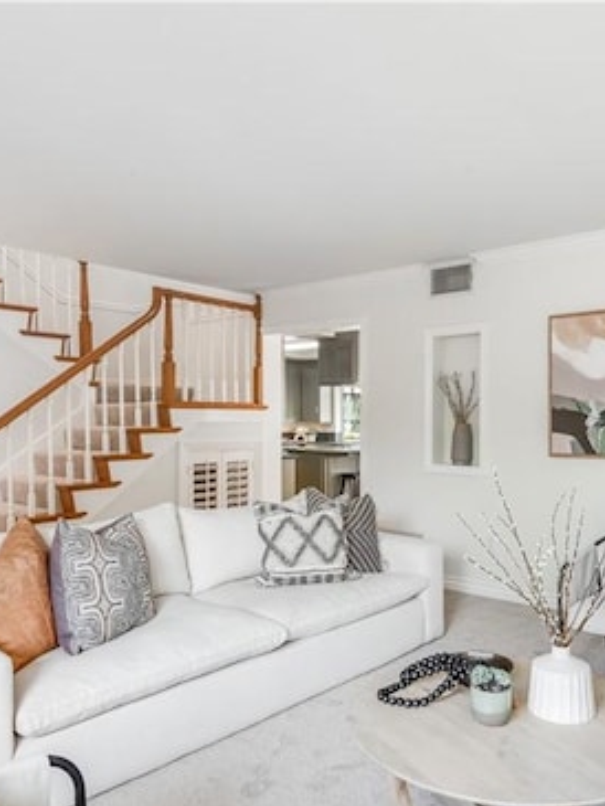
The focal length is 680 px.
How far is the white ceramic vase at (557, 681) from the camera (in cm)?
195.3
